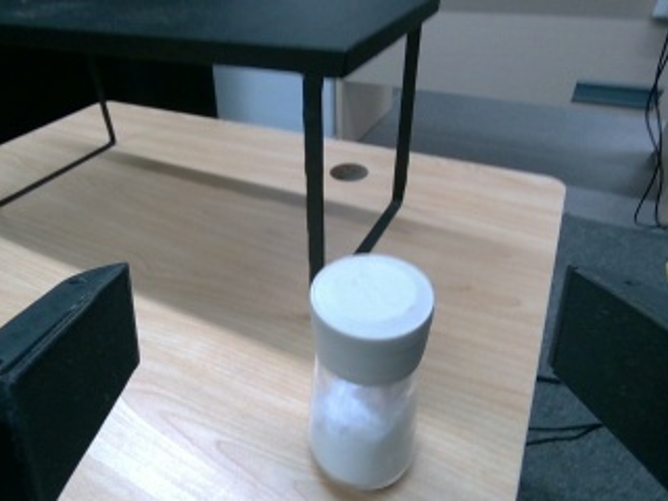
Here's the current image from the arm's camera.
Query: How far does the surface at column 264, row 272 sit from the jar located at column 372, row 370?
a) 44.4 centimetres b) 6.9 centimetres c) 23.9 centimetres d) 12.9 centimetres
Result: c
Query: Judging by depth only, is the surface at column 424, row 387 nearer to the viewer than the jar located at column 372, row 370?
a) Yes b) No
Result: b
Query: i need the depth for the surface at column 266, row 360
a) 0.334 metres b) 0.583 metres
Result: a
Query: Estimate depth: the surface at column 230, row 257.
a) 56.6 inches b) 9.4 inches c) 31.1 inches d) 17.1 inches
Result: d
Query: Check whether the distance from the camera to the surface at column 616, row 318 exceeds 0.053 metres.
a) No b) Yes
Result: b
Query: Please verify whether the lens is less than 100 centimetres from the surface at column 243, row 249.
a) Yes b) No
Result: a
